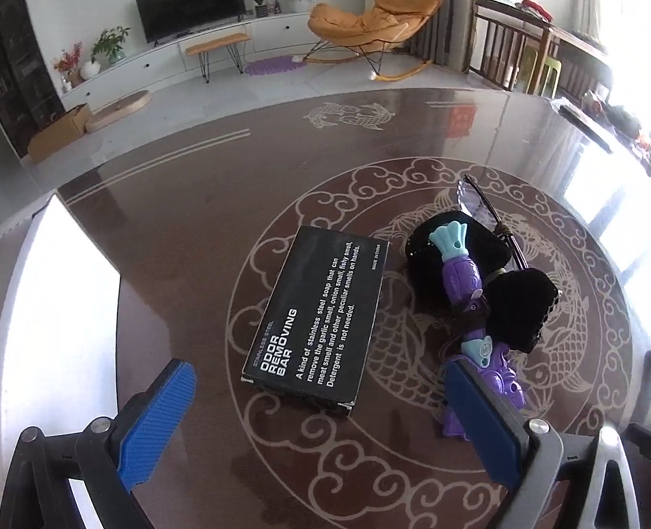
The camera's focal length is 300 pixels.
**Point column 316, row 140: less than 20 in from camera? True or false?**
true

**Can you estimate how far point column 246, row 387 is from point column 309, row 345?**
2.2 in

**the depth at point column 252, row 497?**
5.1 in

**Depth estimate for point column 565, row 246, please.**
8.9 in

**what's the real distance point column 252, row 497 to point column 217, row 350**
3.9 in

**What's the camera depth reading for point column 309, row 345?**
5.9 in

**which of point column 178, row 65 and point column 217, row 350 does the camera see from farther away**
point column 178, row 65

